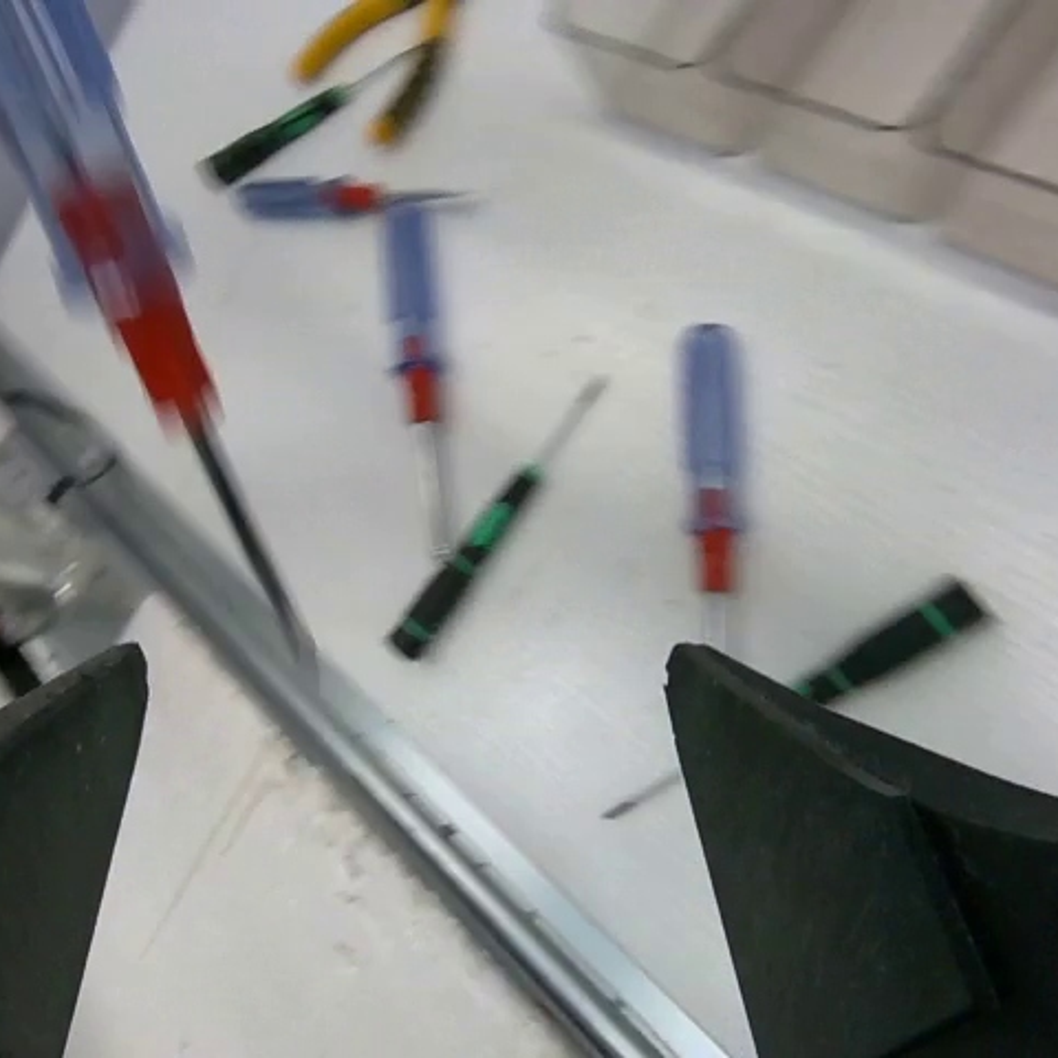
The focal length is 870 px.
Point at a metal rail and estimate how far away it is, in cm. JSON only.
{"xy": [563, 959], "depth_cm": 32.4}
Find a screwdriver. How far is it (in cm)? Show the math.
Pixel: (435, 605)
Edge pixels: (401, 654), (587, 383)
Size in pixels = √((587 - 401)² + (654 - 383)²) = 329 px
True size ≈ 14.0 cm
Distance = focal length · true size / size in pixels = 870 · 14.0 / 329 = 37.0 cm
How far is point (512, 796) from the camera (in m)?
0.347
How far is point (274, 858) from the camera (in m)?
0.395
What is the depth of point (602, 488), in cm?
35.5
